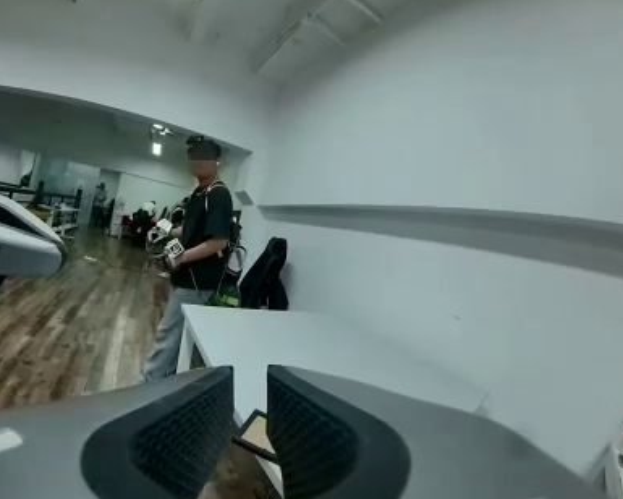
Measured in 3D, the distance from pixel (125, 279) to pixel (76, 230) is 2.82 metres.
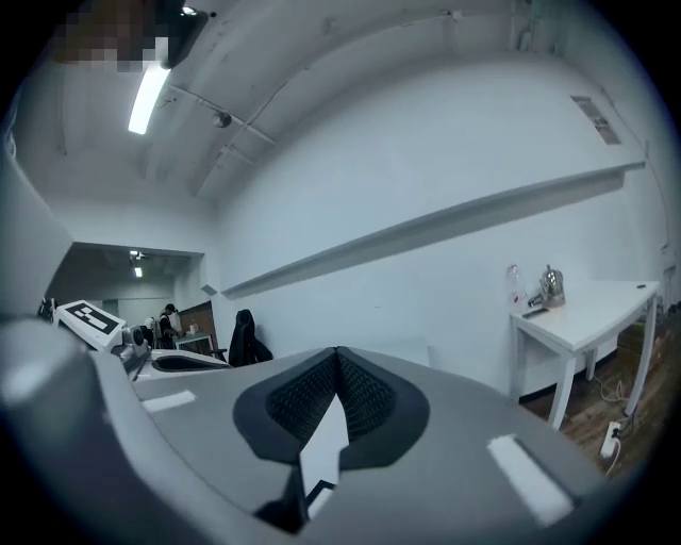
Measured in 3D, the distance from pixel (223, 295) to pixel (379, 157) is 2.71 metres.
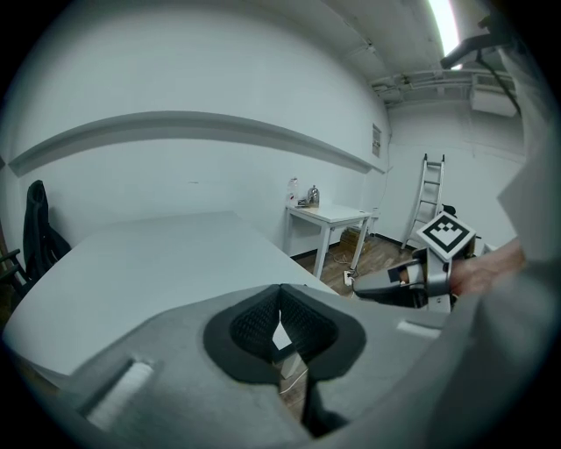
Measured in 3D, the distance from pixel (187, 202) to pixel (165, 189) is 0.20 metres.
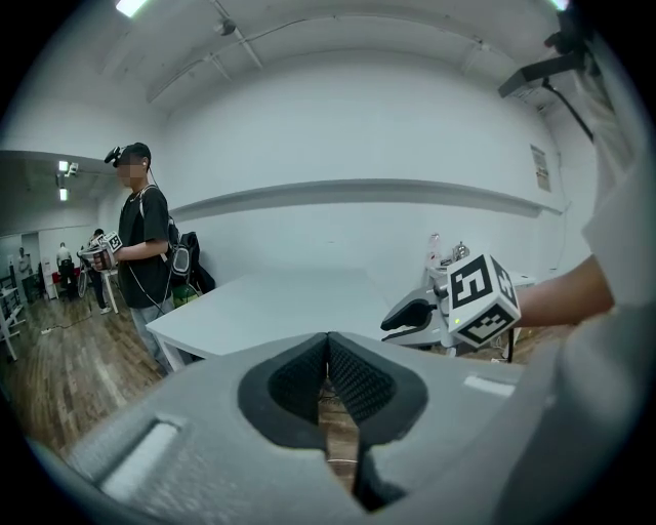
Measured in 3D, the distance from pixel (198, 221) to pixel (457, 162) is 2.71 metres.
